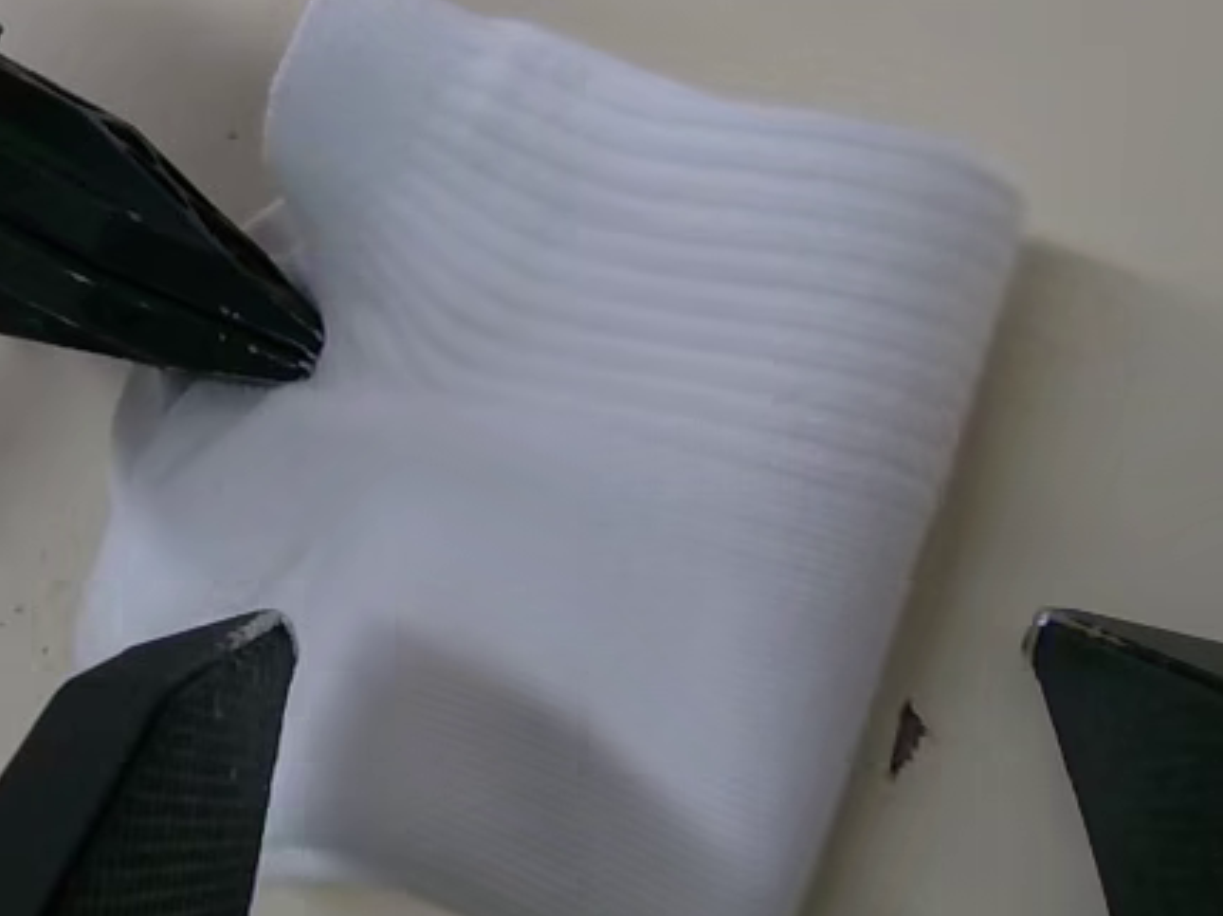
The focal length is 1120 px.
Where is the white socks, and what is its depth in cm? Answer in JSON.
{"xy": [607, 621], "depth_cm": 10.9}
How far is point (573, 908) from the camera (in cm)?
10.6
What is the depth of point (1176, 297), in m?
0.105
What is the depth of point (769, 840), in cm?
10.1
